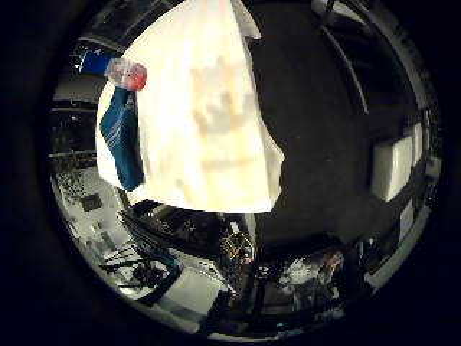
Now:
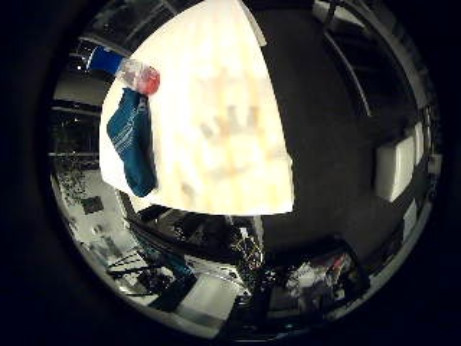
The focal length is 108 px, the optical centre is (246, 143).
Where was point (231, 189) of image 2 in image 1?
[211, 186]
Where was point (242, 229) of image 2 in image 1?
[233, 225]
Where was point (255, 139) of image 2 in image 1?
[235, 135]
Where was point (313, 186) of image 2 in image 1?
[306, 183]
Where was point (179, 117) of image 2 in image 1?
[164, 113]
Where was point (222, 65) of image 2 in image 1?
[207, 59]
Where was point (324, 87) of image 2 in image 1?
[321, 83]
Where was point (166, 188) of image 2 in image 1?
[152, 183]
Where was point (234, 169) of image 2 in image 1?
[214, 166]
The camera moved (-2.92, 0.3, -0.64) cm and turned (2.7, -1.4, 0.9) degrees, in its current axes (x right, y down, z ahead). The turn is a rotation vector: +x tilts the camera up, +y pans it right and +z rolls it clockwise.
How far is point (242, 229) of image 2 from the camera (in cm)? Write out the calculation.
Match in image 1: (233, 225)
Lens distortion: too large to triangulate
Estimated depth ~ 44.9 cm
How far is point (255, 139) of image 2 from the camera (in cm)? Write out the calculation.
Match in image 1: (235, 135)
Lens distortion: small
Corrected for the turn = (235, 135) rotated by (-2.7, 1.4, -0.9) degrees = (238, 140)
Disparity in x = 238 - 255 = -17 px
Pixels from centre = 238 - 246 = -8 px
Depth = (focal length * move right - pixels from centre * move ahead) / disparity = (108 * (-2.92) - (-8) * (-0.64)) / (-17) = (-315.36 - 5.12) / (-17) = -320.48 / (-17) = 18.9 cm
